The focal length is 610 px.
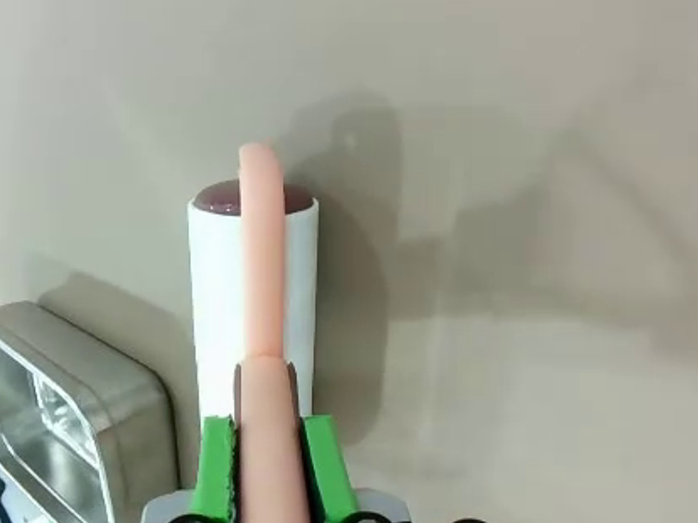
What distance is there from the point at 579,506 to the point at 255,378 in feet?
0.396

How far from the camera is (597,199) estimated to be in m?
0.165

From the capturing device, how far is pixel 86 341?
33.0 cm

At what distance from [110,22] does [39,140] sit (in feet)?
0.340

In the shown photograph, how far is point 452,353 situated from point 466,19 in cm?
10.8

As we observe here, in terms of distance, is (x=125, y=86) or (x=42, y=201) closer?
(x=125, y=86)

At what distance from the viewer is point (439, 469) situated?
22.0cm

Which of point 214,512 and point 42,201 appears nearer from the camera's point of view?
point 214,512

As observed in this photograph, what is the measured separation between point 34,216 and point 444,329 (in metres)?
0.283

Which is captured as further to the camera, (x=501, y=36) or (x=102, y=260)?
(x=102, y=260)

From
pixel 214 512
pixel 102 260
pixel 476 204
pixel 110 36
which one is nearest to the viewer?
pixel 214 512

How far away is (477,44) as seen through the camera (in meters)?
0.174

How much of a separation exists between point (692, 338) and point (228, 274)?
0.140 metres

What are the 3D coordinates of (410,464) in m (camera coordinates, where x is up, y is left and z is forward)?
(-0.078, -0.025, 0.227)

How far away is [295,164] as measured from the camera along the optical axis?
0.224 meters

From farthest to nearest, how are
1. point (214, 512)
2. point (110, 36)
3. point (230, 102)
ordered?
point (110, 36), point (230, 102), point (214, 512)

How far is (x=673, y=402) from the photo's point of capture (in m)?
0.163

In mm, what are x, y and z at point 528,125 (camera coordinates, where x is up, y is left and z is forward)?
(40, -53, 172)

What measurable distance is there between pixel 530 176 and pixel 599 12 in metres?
0.052

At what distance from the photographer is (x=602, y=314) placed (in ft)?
0.561

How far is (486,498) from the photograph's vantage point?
210 mm

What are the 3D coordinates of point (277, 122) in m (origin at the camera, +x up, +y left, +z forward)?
(0.052, 0.026, 0.224)

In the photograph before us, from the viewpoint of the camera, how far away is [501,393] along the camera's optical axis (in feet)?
0.647
